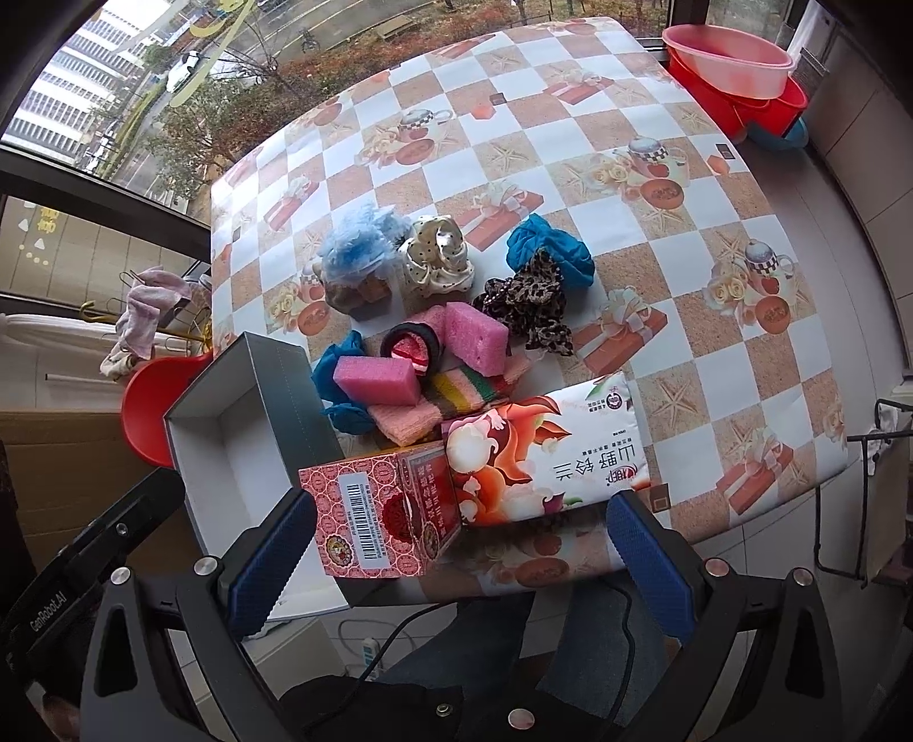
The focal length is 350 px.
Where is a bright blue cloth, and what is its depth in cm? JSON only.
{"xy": [534, 233], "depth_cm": 28.2}
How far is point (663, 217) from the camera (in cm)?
29.1
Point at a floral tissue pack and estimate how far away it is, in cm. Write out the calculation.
Location: (565, 449)
Endpoints: (530, 398), (561, 510)
Span in the image = sqrt((561 - 530)^2 + (510 - 398)^2) = 116 px
Actual span ≈ 8.9 cm
Depth = focal length * actual span / span in the image = 350 * 8.9 / 116 = 26.9 cm
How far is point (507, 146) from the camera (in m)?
0.337
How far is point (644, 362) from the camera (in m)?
0.296
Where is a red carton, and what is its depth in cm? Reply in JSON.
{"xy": [388, 513], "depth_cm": 19.4}
